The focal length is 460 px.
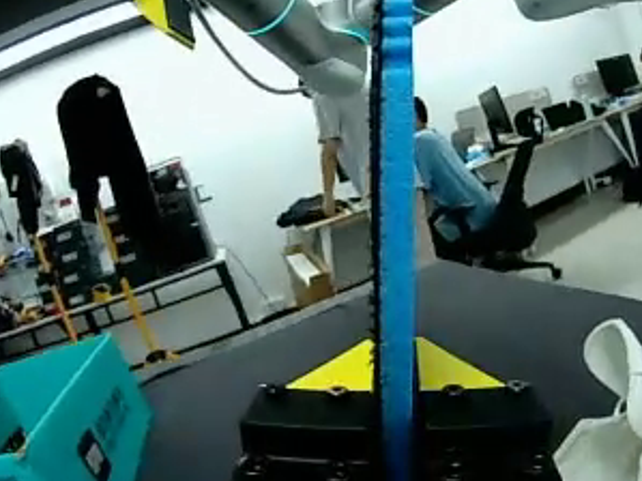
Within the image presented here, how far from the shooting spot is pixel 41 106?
287.9 cm

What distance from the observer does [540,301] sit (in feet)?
2.046

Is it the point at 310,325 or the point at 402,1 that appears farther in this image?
the point at 310,325

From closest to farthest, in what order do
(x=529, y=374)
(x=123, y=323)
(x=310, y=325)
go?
(x=529, y=374) → (x=310, y=325) → (x=123, y=323)

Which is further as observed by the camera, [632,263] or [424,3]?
[632,263]

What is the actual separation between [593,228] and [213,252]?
2.712 m

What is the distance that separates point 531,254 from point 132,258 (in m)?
2.706

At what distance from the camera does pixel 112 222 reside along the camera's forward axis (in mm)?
2603

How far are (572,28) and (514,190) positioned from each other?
2636 millimetres

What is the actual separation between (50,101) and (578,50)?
476.4 cm

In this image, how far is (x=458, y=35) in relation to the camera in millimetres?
3410

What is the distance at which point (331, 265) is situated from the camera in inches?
116.01

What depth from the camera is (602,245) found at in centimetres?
261.0

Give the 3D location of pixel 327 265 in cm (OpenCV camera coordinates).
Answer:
(3.8, 15.4, 282.4)

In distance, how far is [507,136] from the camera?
3.137m

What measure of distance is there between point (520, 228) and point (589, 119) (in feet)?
5.430

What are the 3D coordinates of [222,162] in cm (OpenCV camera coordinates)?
(-71.5, -53.9, 316.6)

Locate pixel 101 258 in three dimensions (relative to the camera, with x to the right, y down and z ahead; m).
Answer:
(-1.386, 0.158, 2.634)

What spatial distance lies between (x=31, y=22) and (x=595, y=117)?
4.496 m

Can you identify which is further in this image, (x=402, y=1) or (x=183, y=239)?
(x=183, y=239)

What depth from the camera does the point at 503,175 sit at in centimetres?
325.2

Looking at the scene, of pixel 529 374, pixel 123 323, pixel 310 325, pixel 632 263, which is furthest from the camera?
pixel 123 323

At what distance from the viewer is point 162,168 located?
2754 mm
